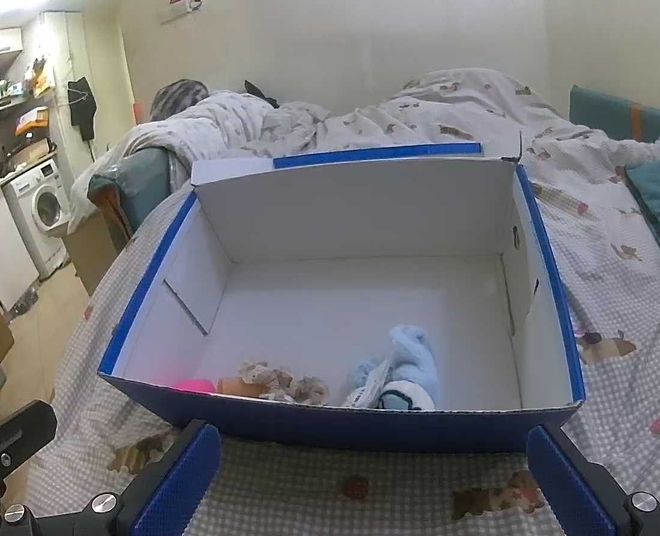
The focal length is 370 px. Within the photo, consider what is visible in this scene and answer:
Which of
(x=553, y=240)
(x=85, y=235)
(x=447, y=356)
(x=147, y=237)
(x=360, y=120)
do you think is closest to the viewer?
(x=447, y=356)

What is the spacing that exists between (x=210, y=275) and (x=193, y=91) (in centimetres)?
97.5

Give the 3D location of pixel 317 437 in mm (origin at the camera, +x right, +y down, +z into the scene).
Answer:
(-11, 120, 245)

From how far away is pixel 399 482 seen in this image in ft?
0.781

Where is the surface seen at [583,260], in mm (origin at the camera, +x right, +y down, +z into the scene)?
(327, -20, 401)

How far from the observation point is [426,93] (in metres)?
1.247

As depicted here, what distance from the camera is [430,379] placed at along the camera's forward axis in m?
0.246

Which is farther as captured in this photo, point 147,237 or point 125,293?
point 147,237

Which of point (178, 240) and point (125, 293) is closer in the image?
point (178, 240)

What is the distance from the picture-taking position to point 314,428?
0.226 metres

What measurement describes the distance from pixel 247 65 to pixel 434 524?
184.8 centimetres

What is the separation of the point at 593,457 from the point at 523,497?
71mm

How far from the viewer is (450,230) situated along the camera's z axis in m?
0.371

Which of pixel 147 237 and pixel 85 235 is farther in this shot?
pixel 85 235

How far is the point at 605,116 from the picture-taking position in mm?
1036

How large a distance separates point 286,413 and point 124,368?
16.2 centimetres

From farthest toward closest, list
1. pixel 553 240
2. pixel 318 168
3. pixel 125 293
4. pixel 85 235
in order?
pixel 85 235 > pixel 125 293 > pixel 553 240 > pixel 318 168

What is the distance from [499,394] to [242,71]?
177.3 centimetres

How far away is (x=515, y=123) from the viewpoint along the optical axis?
1101 millimetres

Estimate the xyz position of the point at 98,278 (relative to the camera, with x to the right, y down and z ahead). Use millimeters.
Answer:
(-686, 5, 940)

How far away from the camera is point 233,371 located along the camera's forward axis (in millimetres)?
356

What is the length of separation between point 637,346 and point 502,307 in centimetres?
15.8

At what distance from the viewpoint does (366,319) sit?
0.363 meters
